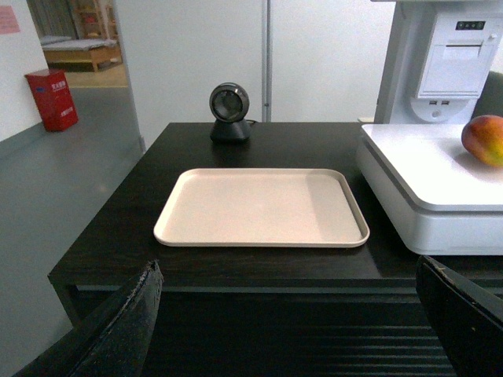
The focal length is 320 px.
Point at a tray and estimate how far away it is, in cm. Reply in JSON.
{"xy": [217, 207], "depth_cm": 51.6}
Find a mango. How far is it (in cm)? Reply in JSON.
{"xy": [482, 133], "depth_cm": 42.6}
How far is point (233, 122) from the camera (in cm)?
73.6
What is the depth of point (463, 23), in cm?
54.3
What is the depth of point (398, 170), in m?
0.427
